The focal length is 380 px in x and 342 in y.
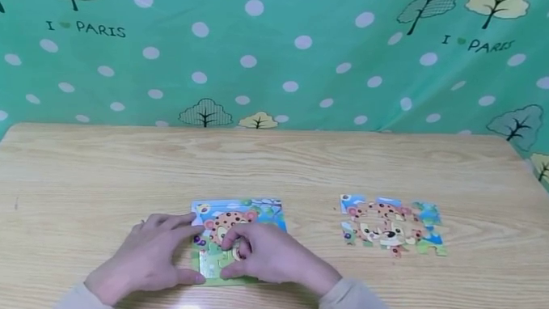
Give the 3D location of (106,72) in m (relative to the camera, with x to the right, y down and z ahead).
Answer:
(-0.281, -0.152, 0.588)

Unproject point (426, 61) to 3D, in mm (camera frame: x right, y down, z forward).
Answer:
(254, -175, 672)

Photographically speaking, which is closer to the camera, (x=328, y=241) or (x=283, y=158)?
(x=328, y=241)

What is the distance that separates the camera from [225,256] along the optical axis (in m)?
0.57

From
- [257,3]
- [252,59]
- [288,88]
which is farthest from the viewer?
[288,88]

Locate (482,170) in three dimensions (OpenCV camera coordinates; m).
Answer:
(0.372, 0.028, 0.763)

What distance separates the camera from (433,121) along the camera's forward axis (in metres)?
0.79

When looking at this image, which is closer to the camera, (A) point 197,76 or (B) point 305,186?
(A) point 197,76

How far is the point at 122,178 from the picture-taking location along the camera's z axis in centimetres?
63.6

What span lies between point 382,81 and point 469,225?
0.964ft

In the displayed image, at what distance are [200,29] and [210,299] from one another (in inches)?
16.70

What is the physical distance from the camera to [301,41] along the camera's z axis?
56.7cm

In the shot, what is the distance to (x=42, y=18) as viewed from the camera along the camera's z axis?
1.583ft

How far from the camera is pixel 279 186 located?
0.67m

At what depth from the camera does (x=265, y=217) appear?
0.63 meters

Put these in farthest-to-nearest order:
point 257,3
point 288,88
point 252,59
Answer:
point 288,88 → point 252,59 → point 257,3

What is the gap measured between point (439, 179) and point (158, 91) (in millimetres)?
528

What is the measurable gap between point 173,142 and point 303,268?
14.52 inches

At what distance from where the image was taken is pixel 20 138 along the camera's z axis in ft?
2.16

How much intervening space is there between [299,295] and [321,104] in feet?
1.17

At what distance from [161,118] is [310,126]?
293mm

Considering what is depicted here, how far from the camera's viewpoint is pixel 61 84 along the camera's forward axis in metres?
0.60
